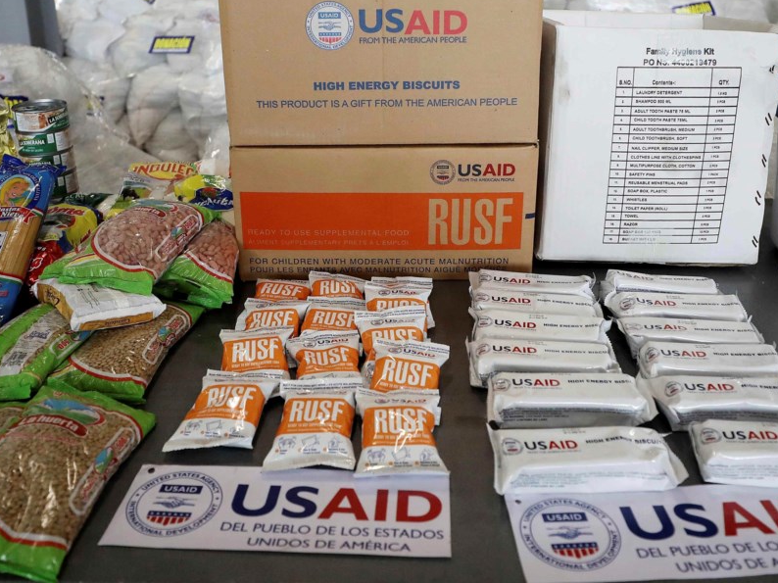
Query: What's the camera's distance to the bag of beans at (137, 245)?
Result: 1.32m
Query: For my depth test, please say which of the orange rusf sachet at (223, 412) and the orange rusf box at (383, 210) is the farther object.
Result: the orange rusf box
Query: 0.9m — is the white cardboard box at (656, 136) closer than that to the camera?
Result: no
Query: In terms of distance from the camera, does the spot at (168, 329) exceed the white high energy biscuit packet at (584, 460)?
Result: yes
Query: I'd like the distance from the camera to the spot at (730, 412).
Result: 1.14m
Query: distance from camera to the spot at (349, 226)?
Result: 1.42m
